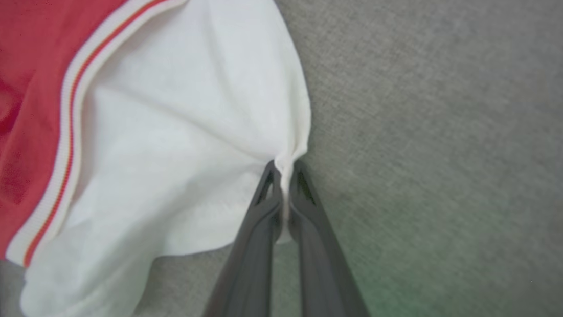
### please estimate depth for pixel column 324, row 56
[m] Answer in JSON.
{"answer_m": 0.097}

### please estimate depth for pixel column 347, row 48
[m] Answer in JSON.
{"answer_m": 0.097}

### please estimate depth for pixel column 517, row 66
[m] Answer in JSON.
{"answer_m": 0.094}

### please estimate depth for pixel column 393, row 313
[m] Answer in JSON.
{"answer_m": 0.085}

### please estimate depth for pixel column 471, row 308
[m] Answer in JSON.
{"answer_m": 0.083}

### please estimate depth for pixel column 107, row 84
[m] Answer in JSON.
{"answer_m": 0.105}

